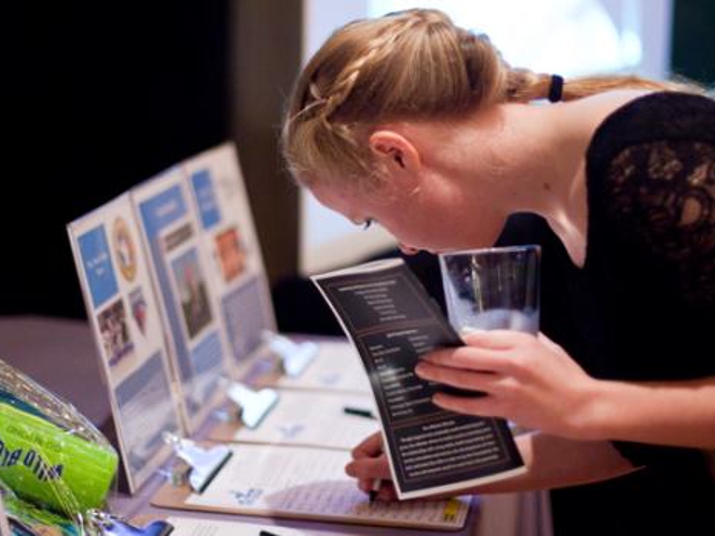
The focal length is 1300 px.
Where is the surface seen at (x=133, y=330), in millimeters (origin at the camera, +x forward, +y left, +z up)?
(1684, 293, -82)

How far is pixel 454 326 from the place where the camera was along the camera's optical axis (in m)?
1.40

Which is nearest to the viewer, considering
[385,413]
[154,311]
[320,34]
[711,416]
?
[711,416]

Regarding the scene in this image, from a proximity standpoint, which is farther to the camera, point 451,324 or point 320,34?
point 320,34

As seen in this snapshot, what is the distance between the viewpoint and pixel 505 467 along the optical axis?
1.51 meters

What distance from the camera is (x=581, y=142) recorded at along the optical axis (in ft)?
4.25

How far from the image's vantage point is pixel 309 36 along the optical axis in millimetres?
3172

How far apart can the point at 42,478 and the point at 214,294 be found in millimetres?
688

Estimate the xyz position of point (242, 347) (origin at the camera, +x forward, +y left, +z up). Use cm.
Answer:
(214, 19, -13)

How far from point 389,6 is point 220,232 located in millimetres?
1306

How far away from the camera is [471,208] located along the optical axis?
55.9 inches

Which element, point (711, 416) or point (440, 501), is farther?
point (440, 501)

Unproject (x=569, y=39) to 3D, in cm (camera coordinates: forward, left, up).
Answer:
(373, -61, 66)

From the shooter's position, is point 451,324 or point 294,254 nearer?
point 451,324

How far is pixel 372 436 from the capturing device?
1.63 m

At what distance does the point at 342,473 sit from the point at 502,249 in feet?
1.53

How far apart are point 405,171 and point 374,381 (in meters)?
0.24

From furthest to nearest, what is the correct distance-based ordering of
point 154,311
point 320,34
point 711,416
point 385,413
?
point 320,34, point 154,311, point 385,413, point 711,416

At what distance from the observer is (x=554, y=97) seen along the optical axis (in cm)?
149

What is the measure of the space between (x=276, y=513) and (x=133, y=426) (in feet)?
0.77

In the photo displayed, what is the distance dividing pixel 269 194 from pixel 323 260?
334mm

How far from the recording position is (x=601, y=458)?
5.19ft

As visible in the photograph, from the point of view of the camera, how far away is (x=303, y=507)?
155cm
